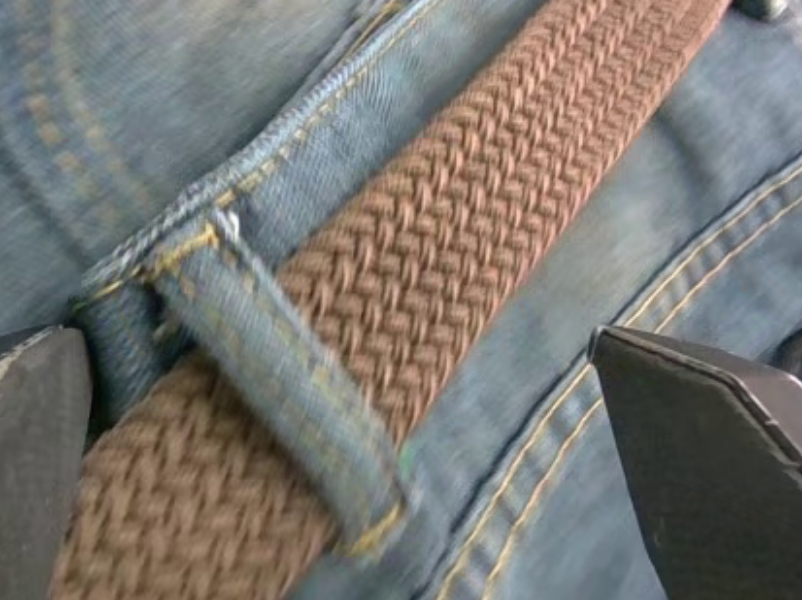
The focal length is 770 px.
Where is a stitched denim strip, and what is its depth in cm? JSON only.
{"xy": [218, 290], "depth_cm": 9.6}
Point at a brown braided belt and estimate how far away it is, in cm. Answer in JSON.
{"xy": [197, 527], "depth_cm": 9.2}
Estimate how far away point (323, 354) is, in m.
0.096
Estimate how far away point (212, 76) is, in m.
0.124
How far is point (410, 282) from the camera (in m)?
0.112
